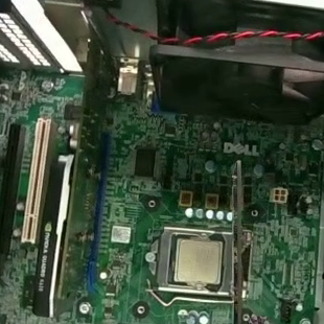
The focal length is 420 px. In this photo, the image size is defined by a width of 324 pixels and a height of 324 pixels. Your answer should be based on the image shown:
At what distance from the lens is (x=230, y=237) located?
29.0 centimetres

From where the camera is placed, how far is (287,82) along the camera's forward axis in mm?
190

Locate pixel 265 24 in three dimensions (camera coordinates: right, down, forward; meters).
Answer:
(0.042, -0.055, 0.165)

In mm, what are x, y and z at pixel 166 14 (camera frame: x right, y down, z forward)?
(2, -60, 172)

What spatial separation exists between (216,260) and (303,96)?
0.136m

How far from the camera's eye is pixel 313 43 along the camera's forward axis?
16.5 cm

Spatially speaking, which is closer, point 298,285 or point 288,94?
point 288,94

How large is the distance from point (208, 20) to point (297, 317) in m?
0.220

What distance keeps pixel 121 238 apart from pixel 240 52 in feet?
0.579

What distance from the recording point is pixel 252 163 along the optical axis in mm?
302

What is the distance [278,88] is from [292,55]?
0.114 ft

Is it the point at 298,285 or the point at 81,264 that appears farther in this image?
the point at 298,285

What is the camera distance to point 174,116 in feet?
1.018

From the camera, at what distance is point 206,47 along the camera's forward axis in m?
0.166

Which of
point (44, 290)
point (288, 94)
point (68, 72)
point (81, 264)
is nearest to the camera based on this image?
point (288, 94)

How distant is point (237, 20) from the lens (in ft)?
0.545

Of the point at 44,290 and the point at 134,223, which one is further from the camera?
the point at 134,223

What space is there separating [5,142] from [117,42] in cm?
11.7

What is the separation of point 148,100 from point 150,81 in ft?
0.048

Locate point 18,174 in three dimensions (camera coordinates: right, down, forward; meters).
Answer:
(-0.099, 0.009, 0.302)

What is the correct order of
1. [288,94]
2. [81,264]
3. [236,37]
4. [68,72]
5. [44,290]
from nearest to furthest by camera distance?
[236,37] → [288,94] → [44,290] → [81,264] → [68,72]

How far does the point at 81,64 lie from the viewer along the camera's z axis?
0.818 ft

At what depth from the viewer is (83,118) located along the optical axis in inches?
9.38
